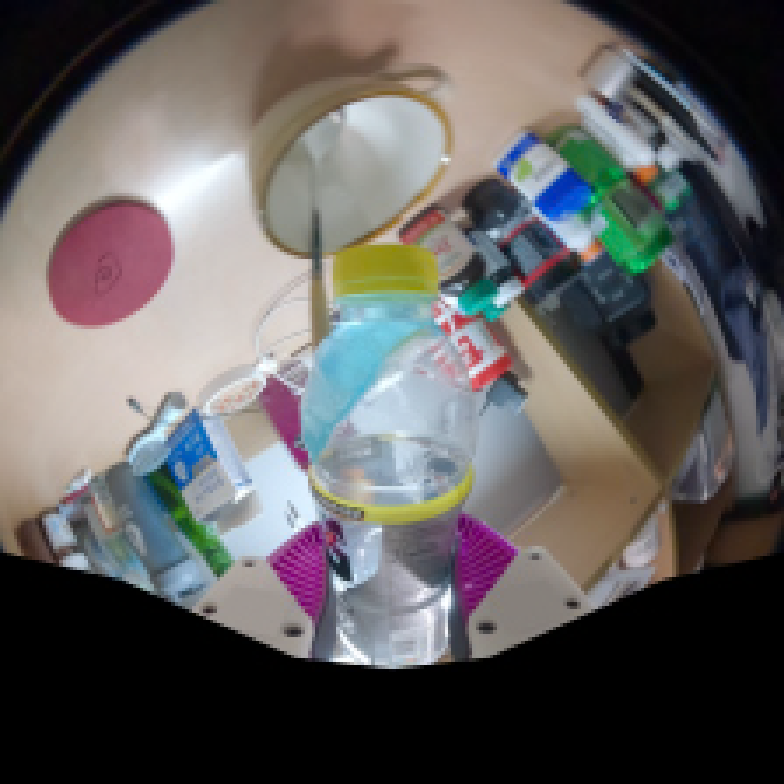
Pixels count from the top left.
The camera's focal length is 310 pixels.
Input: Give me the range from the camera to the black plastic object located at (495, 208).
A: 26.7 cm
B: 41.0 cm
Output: A
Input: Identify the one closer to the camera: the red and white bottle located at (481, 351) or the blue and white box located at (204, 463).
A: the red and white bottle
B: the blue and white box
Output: B
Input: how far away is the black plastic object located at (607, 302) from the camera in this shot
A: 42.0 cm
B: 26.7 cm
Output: A
